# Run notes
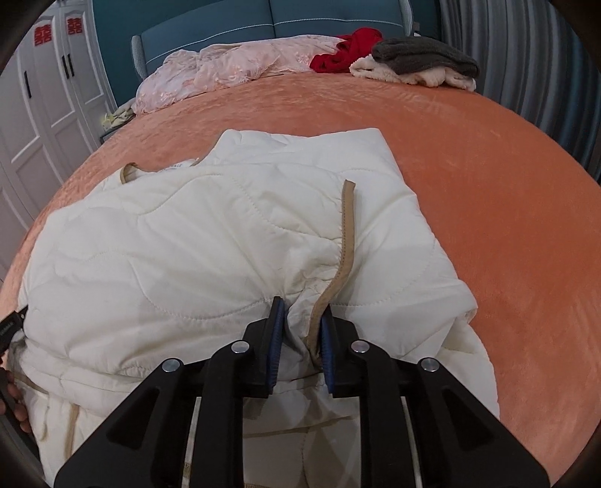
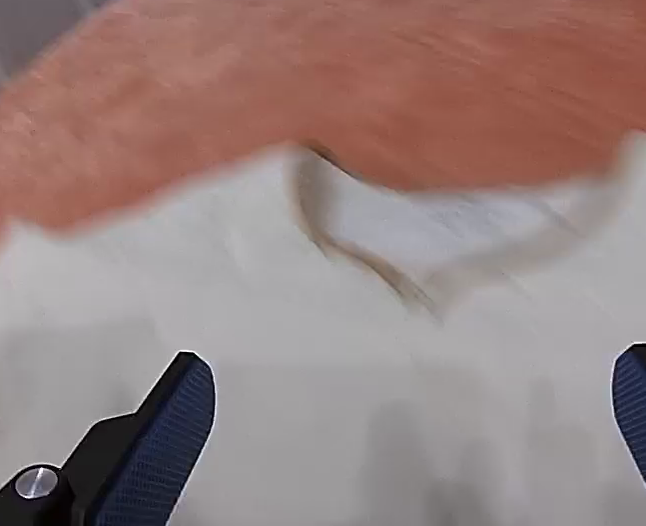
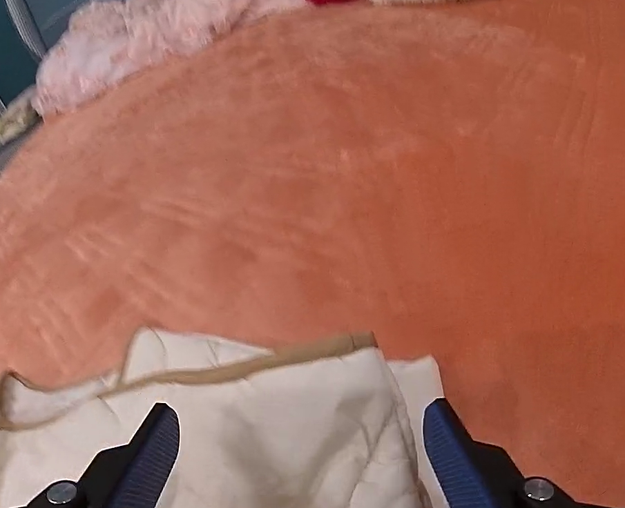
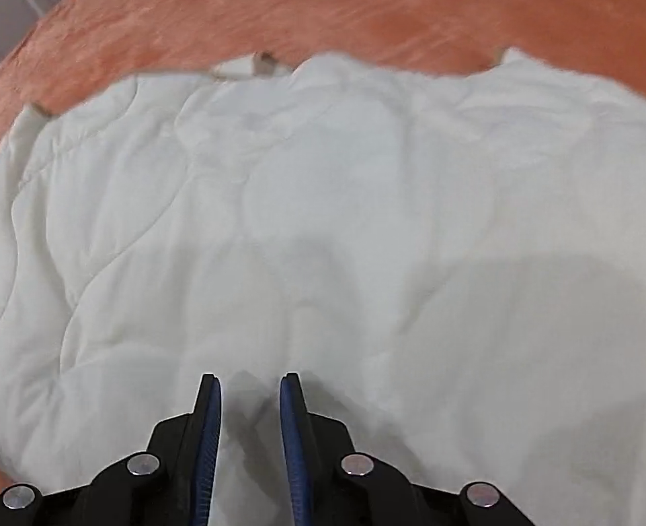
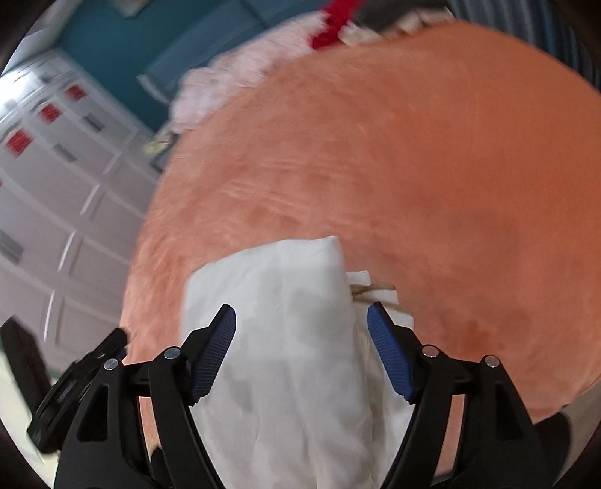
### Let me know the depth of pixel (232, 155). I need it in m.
0.633

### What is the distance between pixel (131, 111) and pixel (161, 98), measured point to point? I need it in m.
0.528

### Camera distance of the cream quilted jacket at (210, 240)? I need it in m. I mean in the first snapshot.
0.125

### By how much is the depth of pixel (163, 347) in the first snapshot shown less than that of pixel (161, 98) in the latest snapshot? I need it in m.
1.207

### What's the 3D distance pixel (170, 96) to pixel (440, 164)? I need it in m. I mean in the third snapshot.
0.632

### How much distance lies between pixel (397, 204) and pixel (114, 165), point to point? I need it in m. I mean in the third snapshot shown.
0.484

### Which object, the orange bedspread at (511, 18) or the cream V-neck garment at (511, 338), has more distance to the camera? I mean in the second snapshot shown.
orange bedspread

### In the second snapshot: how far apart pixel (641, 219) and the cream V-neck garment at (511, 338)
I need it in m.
0.078

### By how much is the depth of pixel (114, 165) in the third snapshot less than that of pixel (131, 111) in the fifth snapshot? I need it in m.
0.846

